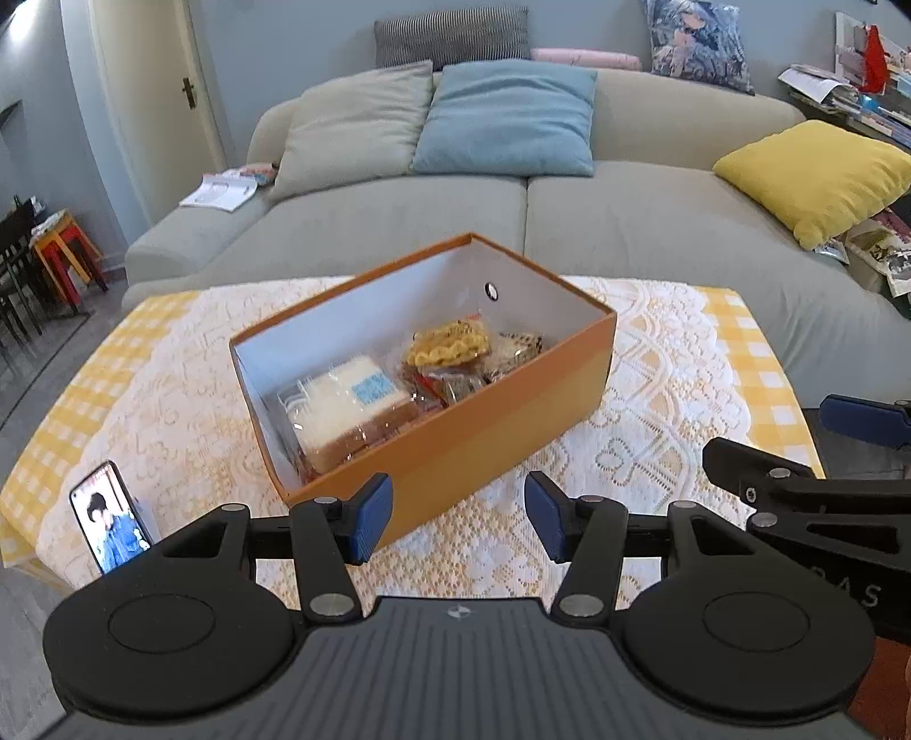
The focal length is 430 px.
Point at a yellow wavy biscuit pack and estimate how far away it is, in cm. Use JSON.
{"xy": [447, 342], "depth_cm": 40.4}
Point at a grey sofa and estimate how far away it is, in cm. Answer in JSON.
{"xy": [655, 228], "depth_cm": 66.9}
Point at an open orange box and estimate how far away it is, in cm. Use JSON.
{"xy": [501, 416], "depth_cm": 31.2}
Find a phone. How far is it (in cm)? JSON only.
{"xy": [111, 524], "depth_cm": 28.4}
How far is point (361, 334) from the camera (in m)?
0.46
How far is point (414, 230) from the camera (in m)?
0.76
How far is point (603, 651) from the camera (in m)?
0.05
